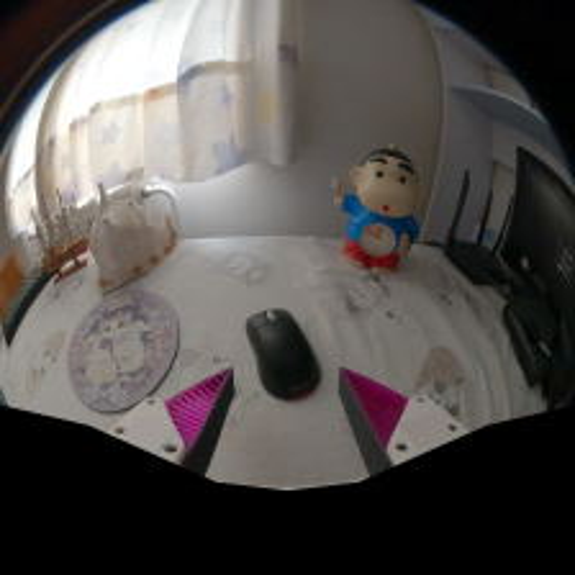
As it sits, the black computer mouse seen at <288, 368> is 1.2 in tall.
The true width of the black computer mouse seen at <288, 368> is 2.3 in.
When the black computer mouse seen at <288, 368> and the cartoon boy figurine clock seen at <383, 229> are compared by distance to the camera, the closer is the black computer mouse.
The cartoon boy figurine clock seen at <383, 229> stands 8.2 in high.
